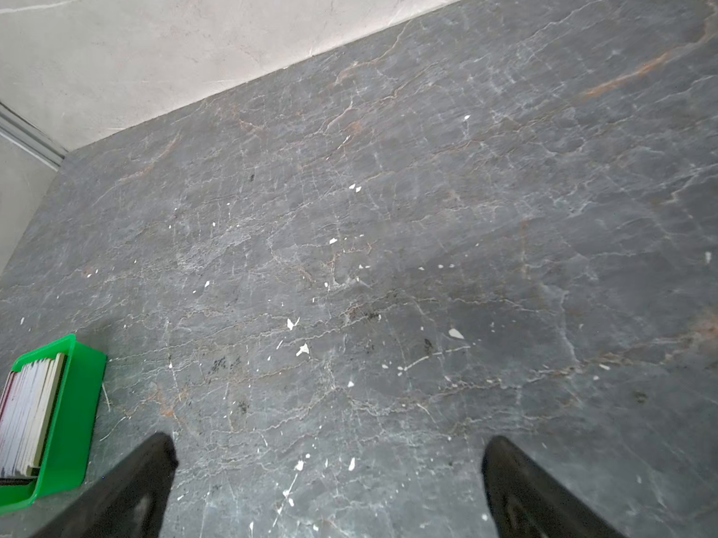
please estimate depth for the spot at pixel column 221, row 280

About 299 mm.

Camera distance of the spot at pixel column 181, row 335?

Roughly 288 mm.

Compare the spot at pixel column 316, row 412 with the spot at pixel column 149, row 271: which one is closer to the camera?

The spot at pixel column 316, row 412 is nearer the lens.

